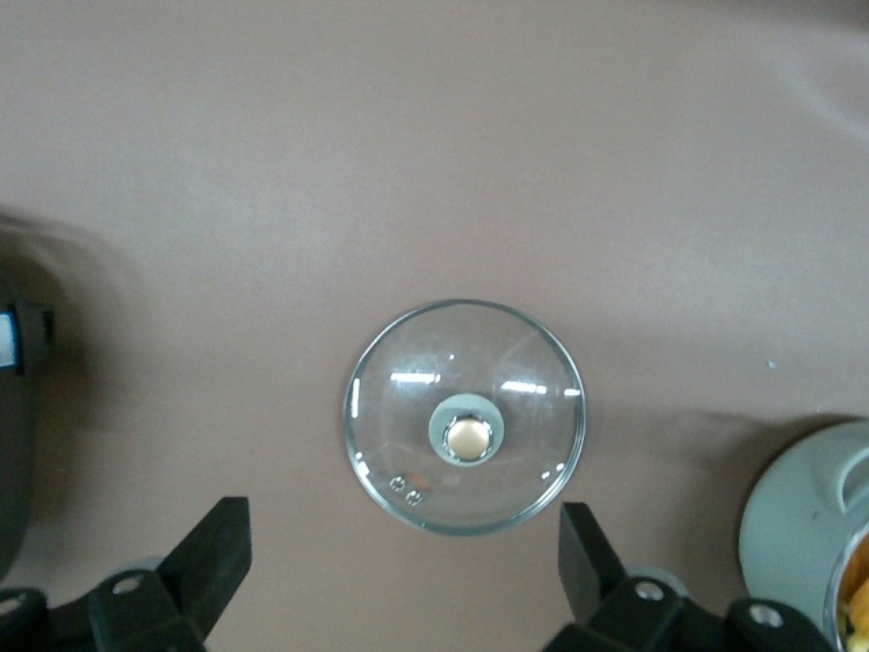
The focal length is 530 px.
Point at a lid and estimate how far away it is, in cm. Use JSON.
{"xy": [466, 406], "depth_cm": 49.3}
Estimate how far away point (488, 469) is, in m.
0.54
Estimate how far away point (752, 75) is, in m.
0.50
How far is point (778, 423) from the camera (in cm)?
53.3
